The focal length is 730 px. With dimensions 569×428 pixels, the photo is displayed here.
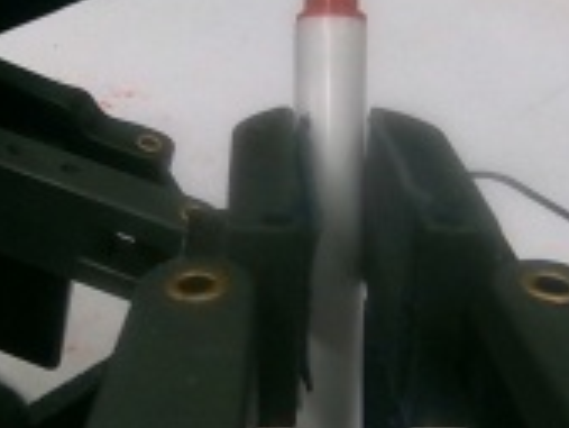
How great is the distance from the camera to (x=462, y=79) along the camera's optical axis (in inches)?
13.41

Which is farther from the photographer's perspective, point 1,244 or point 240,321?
point 1,244

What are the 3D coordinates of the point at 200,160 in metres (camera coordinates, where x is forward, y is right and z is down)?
(0.323, -0.037, -0.024)

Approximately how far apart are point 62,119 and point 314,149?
0.065 metres

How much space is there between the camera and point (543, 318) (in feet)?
0.216

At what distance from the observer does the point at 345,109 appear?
0.097 meters

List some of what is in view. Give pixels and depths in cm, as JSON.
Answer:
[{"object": "smooth white marker", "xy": [331, 187], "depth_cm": 9.7}]

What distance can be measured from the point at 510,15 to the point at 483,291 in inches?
13.36

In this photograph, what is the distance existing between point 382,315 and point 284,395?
1.6 cm

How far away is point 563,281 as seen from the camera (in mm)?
71

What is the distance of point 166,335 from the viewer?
0.206ft

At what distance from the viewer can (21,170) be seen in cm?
12.8

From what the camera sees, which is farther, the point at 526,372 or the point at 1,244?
the point at 1,244

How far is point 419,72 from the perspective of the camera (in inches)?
13.77

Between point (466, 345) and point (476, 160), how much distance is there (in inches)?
9.18

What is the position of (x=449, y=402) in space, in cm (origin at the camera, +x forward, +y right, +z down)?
(8.1, 1.8, 2.0)

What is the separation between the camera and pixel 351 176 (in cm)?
9.7

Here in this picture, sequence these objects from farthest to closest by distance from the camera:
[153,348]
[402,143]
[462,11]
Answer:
1. [462,11]
2. [402,143]
3. [153,348]
